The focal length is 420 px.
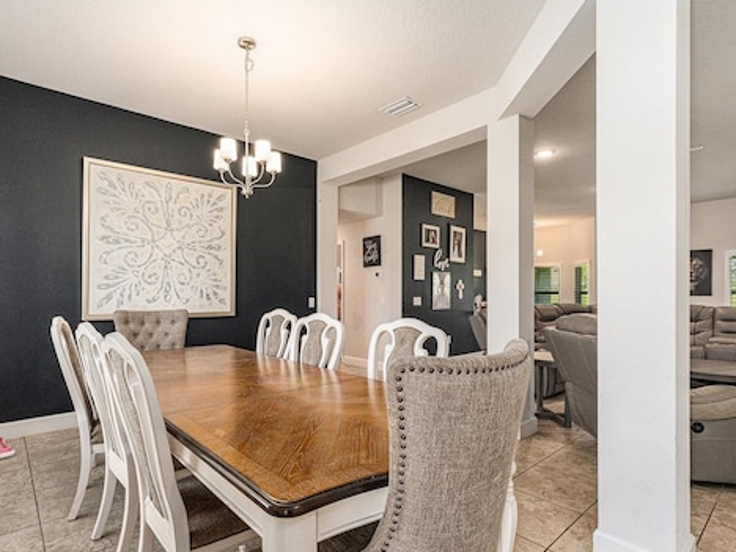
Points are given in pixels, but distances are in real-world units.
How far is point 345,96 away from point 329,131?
30.7 inches

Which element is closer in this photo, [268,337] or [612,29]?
[612,29]

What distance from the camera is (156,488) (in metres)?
1.14

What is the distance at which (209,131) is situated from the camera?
4.24 m

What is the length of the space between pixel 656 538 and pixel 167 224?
13.3 feet

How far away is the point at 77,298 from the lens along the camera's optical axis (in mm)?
3399

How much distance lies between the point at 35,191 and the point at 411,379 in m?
3.84

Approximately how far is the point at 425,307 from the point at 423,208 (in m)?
1.51

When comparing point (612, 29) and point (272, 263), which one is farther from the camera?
point (272, 263)

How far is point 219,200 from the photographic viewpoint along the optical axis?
427 cm

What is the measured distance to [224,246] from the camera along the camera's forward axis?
428cm

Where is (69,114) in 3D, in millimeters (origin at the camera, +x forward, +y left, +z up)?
(3445, 2557, 1382)

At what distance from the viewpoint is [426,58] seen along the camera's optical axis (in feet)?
10.1

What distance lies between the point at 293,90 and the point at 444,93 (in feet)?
4.13

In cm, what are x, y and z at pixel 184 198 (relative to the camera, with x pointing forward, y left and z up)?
(401, 182, 75)

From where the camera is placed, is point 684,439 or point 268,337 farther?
point 268,337

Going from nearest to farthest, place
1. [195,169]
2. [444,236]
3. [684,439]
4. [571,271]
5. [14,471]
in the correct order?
[684,439], [14,471], [195,169], [444,236], [571,271]

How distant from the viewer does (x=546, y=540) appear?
192 cm

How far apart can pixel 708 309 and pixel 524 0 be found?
5245 mm

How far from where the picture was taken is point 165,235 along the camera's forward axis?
3.87 metres

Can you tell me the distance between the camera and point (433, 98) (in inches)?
145

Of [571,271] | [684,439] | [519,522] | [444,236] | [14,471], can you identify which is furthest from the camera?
[571,271]

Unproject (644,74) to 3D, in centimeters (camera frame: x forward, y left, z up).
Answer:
(172, -105, 77)
